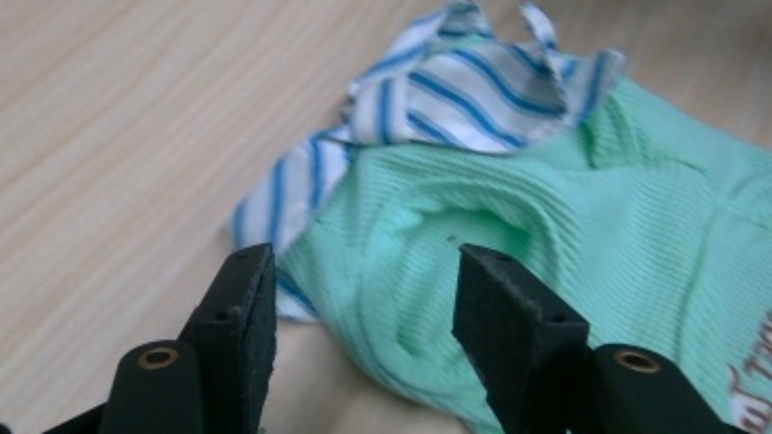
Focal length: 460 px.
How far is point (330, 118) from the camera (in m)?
0.191
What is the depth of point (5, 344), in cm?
14.9
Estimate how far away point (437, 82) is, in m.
0.155
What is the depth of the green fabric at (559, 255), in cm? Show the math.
Real size ≈ 12.3 cm
Endpoints: (409, 145), (727, 378)
Size in the image = sqrt((727 - 409)^2 + (378 - 145)^2) = 394 px
Distance from the camera = focal length * real size / size in the image = 460 * 12.3 / 394 = 14.4 cm
